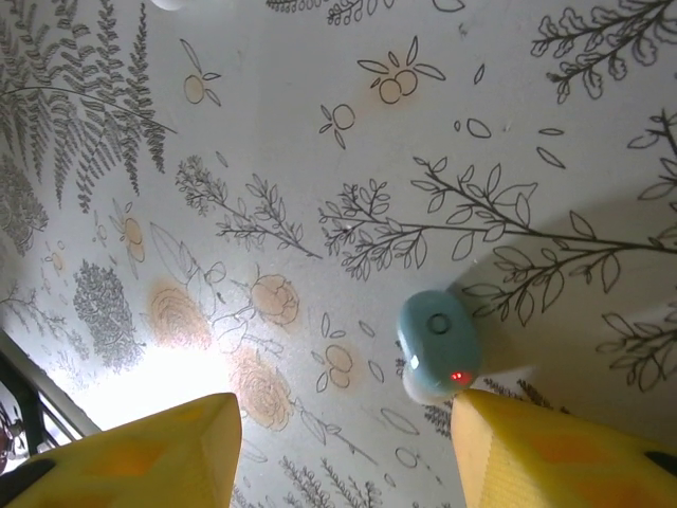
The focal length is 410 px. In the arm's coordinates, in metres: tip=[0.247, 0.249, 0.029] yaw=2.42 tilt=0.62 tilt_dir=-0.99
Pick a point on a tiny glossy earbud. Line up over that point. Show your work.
Tiny glossy earbud: pixel (436, 341)
Going straight down, the gripper lands at: (385, 373)
Offset right in the image ≈ 0.017 m
Offset up in the image ≈ 0.017 m
Image right, in the arm's axes = (cos(yaw), sin(yaw)) = (cos(2.42), sin(2.42)) = (-0.751, 0.661)
Image up, in the arm's axes = (-sin(yaw), cos(yaw)) = (-0.661, -0.751)
Move = offset right * image right + offset up * image up = 0.017 * (-0.751, 0.661) + 0.017 * (-0.661, -0.751) = (-0.024, -0.002) m
Target = tip + move = (0.247, 0.249) + (-0.024, -0.002) = (0.223, 0.247) m
Distance to move = sqrt((-0.024)^2 + (-0.002)^2) = 0.024 m
Lined up before the move (within 0.02 m)? 0.024 >= 0.02, so no
